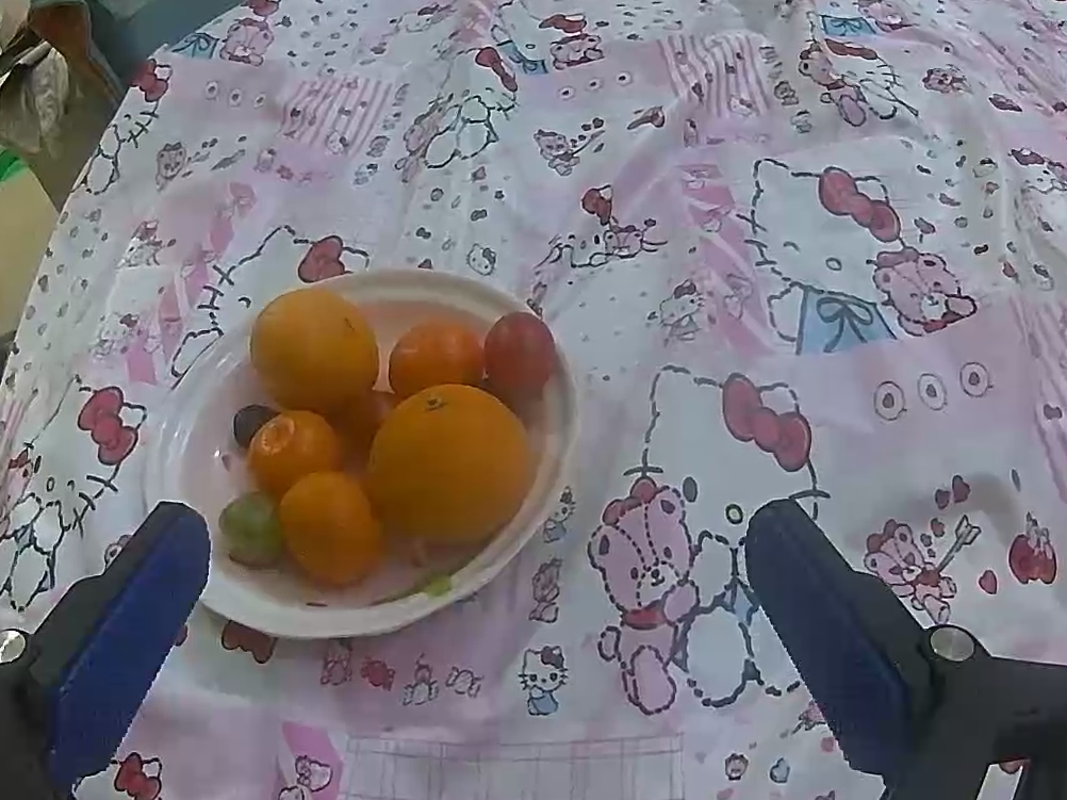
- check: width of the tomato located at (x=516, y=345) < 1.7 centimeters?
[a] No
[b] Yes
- a
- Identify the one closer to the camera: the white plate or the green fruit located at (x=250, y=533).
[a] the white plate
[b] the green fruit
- b
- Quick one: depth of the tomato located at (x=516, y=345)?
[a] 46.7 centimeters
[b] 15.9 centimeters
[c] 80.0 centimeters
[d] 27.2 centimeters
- d
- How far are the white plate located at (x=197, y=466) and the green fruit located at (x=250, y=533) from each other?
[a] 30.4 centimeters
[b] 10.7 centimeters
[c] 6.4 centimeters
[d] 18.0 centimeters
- c
